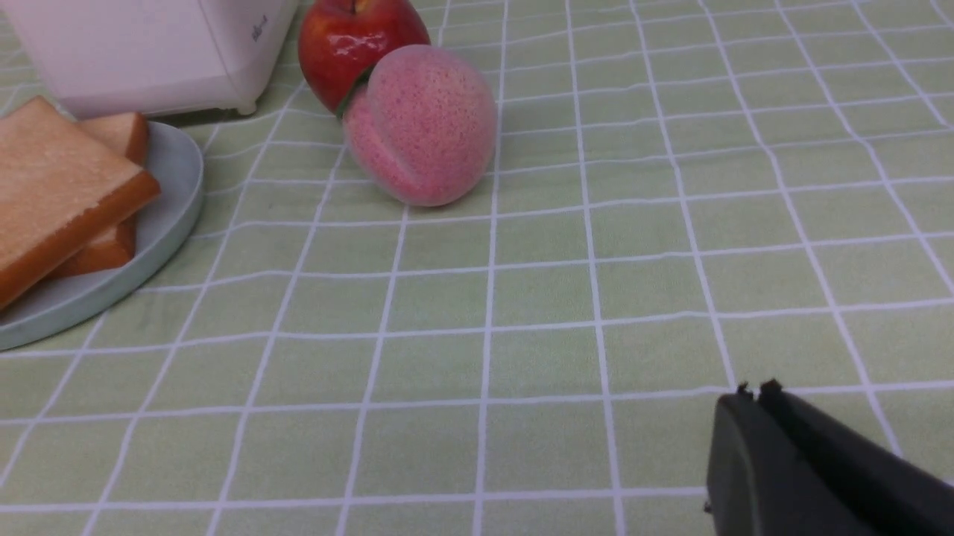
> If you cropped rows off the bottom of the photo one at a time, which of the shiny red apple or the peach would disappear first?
The peach
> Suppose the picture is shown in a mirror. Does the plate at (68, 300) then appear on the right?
Yes
